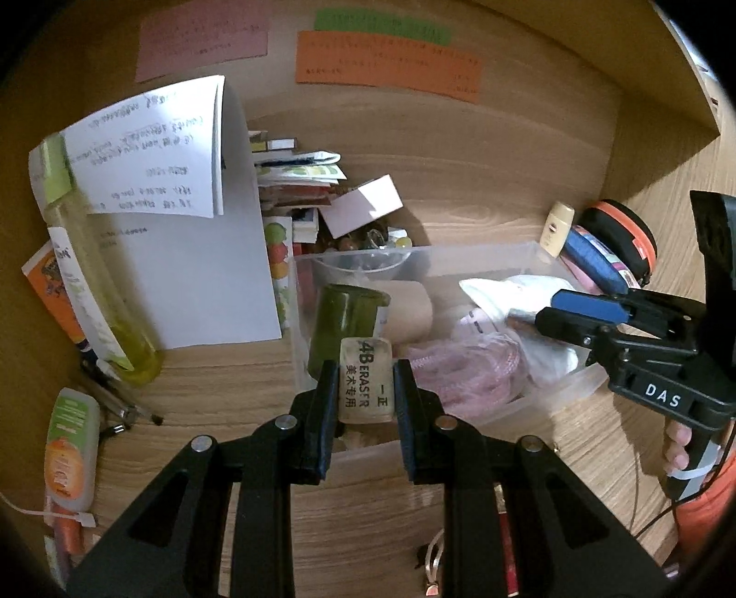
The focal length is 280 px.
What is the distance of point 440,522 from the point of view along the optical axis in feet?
0.442

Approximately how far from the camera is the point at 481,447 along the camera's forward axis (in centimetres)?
6.5

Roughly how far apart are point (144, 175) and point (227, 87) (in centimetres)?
6.4

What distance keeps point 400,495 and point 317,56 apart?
37.7cm

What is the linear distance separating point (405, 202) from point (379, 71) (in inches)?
6.37

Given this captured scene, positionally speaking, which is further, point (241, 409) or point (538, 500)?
point (241, 409)

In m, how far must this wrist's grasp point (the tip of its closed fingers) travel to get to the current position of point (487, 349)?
0.063

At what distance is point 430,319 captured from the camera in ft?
0.726

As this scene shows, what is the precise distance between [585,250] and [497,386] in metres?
0.353

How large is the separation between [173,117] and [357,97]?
211mm

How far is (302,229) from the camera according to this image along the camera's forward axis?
0.213 metres

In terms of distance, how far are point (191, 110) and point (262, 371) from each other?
19.7 centimetres

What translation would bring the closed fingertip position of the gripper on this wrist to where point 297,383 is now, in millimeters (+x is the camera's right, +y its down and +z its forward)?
(-35, 8, 3)

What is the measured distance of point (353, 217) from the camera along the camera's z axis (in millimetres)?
250

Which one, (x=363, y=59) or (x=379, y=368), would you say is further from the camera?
(x=363, y=59)

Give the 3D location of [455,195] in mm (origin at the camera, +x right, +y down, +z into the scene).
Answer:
(113, -132, 337)

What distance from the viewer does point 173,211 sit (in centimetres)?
11.7

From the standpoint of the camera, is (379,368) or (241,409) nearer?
(379,368)

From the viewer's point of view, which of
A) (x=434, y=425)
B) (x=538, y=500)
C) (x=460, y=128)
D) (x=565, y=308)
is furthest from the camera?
(x=460, y=128)

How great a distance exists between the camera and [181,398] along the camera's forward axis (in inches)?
7.36

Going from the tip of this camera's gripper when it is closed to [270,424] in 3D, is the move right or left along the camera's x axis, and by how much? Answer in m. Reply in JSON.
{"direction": "left", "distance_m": 0.029}

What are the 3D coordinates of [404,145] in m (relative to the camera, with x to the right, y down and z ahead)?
(0.042, -0.171, 0.284)

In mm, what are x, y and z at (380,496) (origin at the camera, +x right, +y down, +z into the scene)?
(8, 129, 151)

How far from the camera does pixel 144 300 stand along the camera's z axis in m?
0.189

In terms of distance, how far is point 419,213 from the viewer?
34.4 centimetres

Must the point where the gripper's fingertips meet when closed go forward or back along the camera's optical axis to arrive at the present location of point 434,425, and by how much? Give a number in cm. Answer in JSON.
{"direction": "back", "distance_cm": 5.3}

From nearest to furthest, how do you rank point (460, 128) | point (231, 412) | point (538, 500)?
point (538, 500) < point (231, 412) < point (460, 128)
